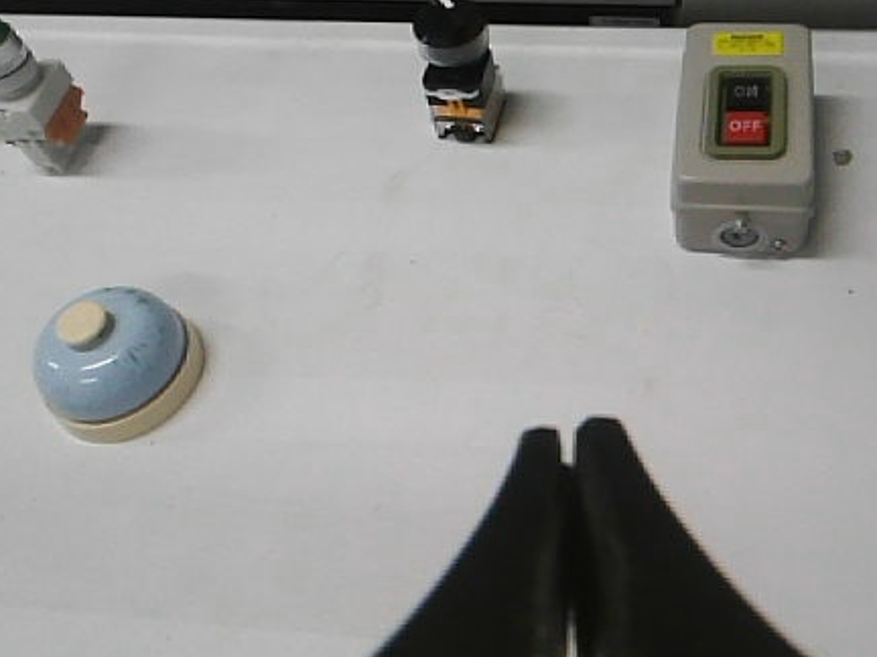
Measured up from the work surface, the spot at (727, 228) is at 2 cm.
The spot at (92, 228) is 0 cm above the work surface.
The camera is 36 cm above the work surface.
